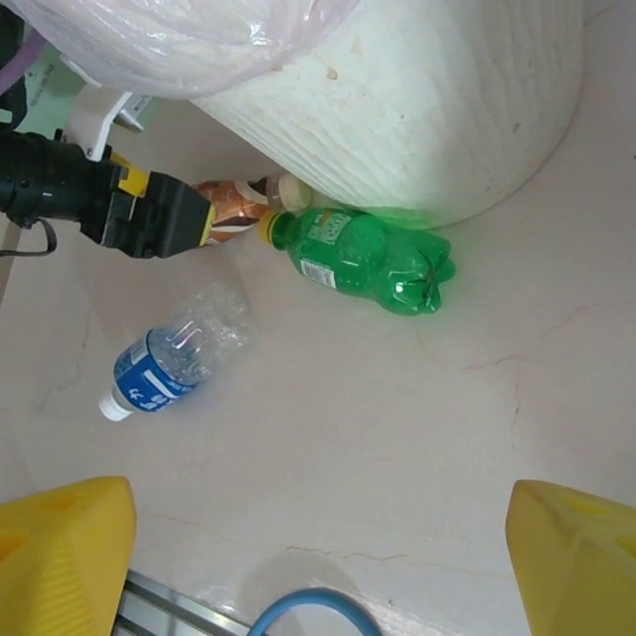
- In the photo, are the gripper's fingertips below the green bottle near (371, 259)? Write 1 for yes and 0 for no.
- 1
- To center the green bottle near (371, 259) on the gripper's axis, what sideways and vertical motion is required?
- 3.5cm right / 5.0cm down
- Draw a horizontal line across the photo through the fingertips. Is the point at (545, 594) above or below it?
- below
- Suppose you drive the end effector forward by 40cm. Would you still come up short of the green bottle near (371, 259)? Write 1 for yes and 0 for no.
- 0
